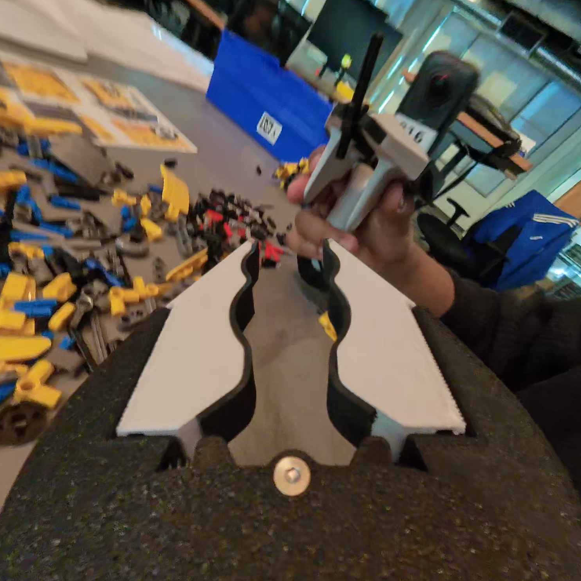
farther from viewpoint the grey table located at (x=284, y=366) vs the blue bin located at (x=264, y=102) - The blue bin.
closer to camera (the surface at (x=218, y=25) vs the surface at (x=523, y=334)) - The surface at (x=523, y=334).
measured distance the surface at (x=523, y=334) to the blue bin located at (x=264, y=102) - 48.7cm.
